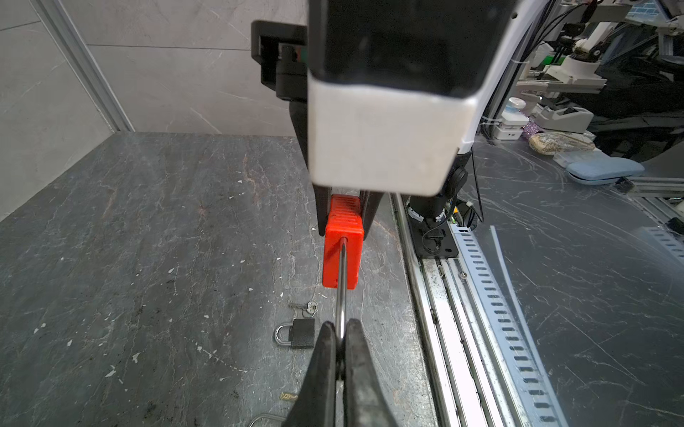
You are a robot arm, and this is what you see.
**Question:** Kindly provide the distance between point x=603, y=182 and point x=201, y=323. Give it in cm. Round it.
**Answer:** 82 cm

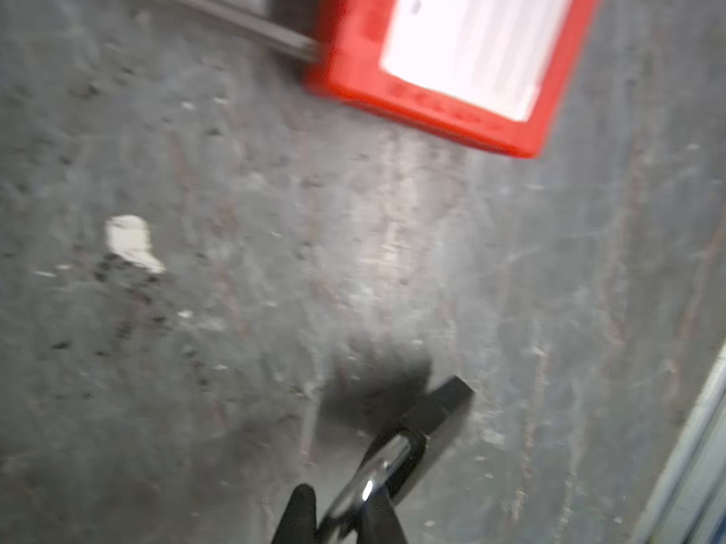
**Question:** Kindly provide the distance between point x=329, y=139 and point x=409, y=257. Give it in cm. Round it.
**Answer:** 3 cm

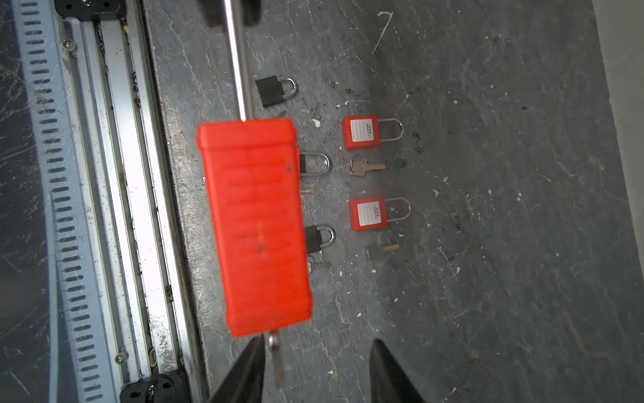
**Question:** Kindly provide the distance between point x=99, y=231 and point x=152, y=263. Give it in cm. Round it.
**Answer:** 7 cm

